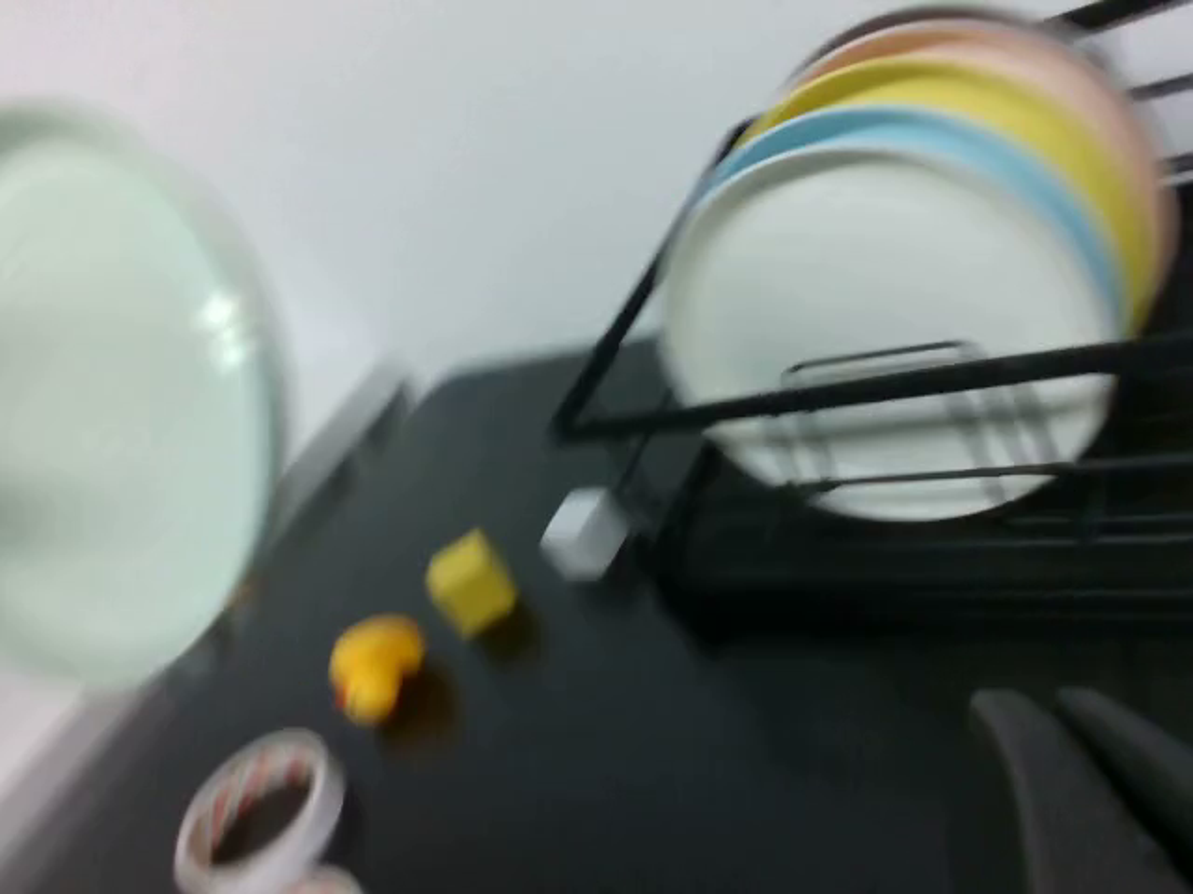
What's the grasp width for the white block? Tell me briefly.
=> 4.1 cm wide.
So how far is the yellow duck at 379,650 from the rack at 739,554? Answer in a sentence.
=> I get 20.9 cm.
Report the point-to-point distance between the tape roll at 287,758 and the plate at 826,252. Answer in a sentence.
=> It comes to 38.7 cm.
